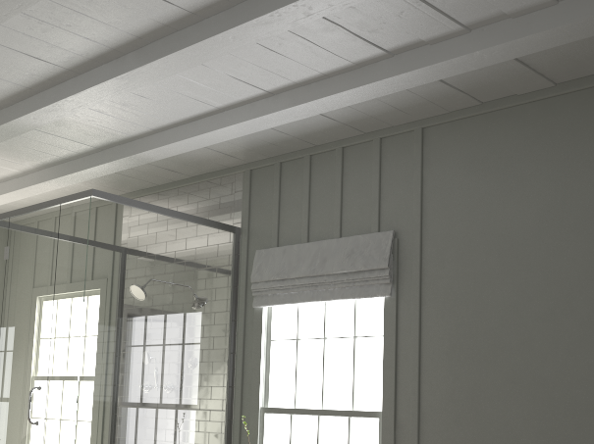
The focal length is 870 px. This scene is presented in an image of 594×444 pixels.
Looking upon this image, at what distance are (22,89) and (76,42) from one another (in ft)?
2.38

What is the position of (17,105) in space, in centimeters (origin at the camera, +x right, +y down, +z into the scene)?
(-156, -66, 475)

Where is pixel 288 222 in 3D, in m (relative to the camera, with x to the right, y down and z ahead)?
(-0.06, 0.01, 5.52)

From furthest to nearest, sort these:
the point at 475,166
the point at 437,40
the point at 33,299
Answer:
the point at 33,299
the point at 475,166
the point at 437,40

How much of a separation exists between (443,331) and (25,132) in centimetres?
260

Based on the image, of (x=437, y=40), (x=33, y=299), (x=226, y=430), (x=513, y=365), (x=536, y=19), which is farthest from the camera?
(x=226, y=430)

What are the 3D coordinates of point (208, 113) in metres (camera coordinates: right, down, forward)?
(-0.50, -0.61, 4.91)

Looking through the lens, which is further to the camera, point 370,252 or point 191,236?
point 191,236

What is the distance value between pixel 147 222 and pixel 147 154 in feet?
1.46

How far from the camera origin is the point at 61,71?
433cm

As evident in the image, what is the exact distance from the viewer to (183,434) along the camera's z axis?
17.1ft

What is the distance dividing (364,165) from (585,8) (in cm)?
180

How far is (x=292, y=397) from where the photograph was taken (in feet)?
17.3

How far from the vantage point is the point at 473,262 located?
4637 millimetres

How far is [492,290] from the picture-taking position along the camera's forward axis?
4.53m

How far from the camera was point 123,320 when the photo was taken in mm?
4969

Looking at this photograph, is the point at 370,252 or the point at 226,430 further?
the point at 226,430

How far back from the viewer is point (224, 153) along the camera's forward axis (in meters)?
5.65

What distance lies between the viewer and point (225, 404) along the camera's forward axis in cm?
551

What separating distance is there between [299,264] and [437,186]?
96cm

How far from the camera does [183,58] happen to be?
3954 millimetres

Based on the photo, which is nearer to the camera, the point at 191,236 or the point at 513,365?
the point at 513,365

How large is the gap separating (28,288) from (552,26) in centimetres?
323
